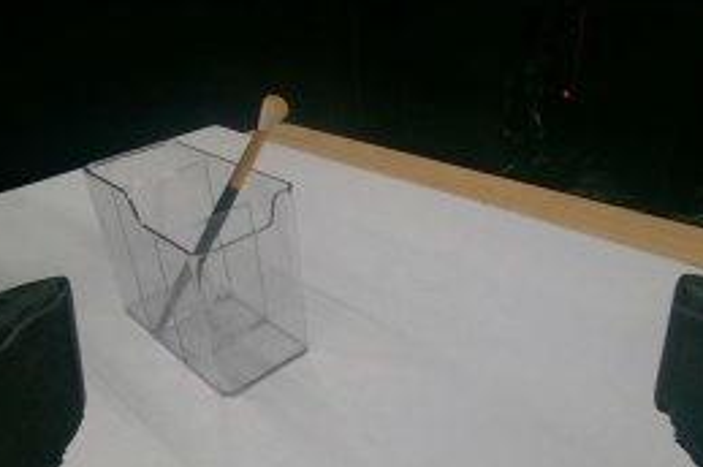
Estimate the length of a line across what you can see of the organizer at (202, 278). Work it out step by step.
Physical size: about 15.2 cm
Edges: (185, 141), (258, 380)
Apparent size = sqrt((258 - 185)^2 + (380 - 141)^2) = 250 px
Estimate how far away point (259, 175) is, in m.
0.310
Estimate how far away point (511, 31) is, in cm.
163.8
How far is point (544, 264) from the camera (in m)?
0.404
